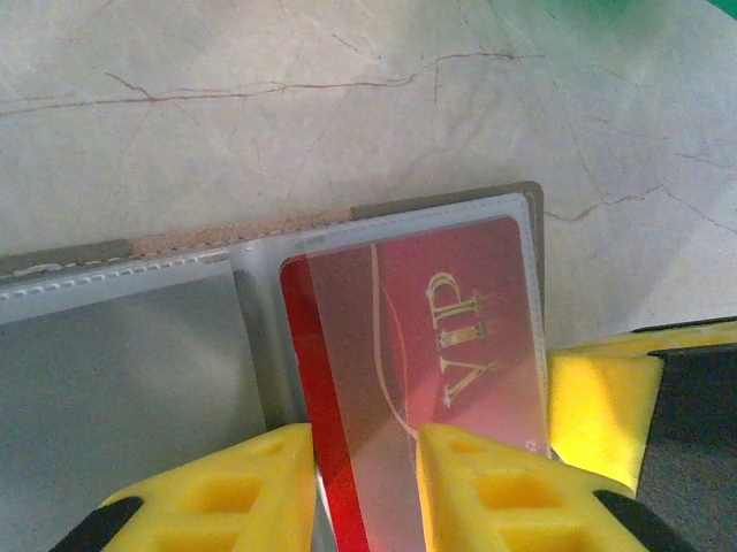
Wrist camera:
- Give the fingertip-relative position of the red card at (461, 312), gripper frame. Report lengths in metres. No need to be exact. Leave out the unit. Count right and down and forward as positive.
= 0.02, -0.02, 0.02
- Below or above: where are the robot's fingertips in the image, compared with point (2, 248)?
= below
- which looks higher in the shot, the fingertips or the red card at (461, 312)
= the red card at (461, 312)
